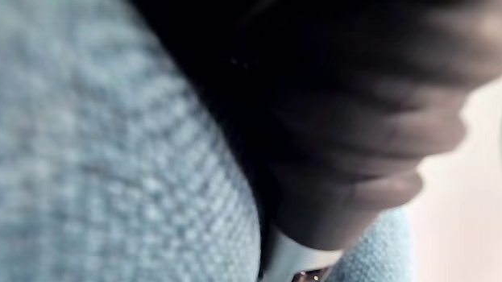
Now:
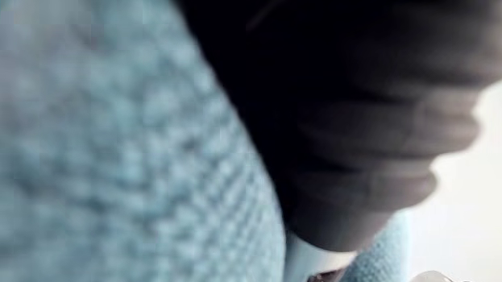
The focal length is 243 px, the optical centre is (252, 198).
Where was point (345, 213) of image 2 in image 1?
moved
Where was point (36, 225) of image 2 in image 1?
out of view
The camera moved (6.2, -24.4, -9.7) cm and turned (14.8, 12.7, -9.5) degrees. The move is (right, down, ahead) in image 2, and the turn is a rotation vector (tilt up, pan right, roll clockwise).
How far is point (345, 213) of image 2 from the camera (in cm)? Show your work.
Same point in image 1: it moved, so can't triangulate
Depth by eye: about 6.3 cm
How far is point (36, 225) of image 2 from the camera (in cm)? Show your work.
Same point in image 1: out of view, so can't triangulate
Depth by eye: about 3.4 cm
